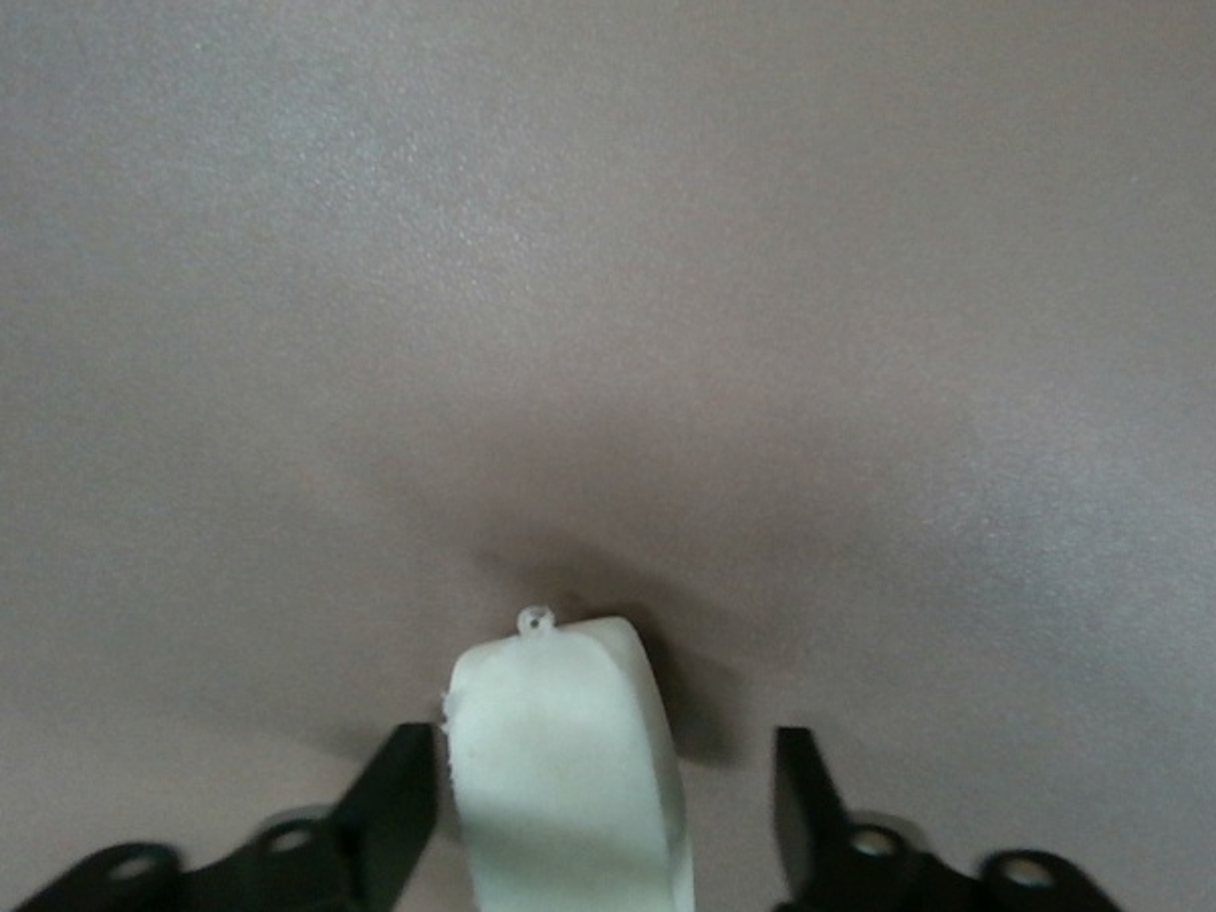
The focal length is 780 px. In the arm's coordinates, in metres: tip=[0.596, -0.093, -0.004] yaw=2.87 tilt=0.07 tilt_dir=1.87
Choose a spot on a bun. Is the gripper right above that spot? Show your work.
Bun: at (569, 810)
Where the gripper would land: (602, 788)
Offset right in the image ~ -0.005 m
Offset up in the image ~ 0.013 m (as if seen from straight overhead; perspective puts the point's pixel below the landing spot)
Image right, in the arm's axes = (cos(yaw), sin(yaw)) = (cos(2.87), sin(2.87)) = (-0.963, 0.268)
Image up, in the arm's axes = (-sin(yaw), cos(yaw)) = (-0.268, -0.963)
Move = offset right * image right + offset up * image up = -0.005 * (-0.963, 0.268) + 0.013 * (-0.268, -0.963) = (0.001, -0.014) m
Target = tip + move = (0.596, -0.093) + (0.001, -0.014) = (0.597, -0.107) m
Length of the move = sqrt(0.001**2 + (-0.014)**2) = 0.014 m
Lined up (within 0.02 m)? 0.014 < 0.02, so yes
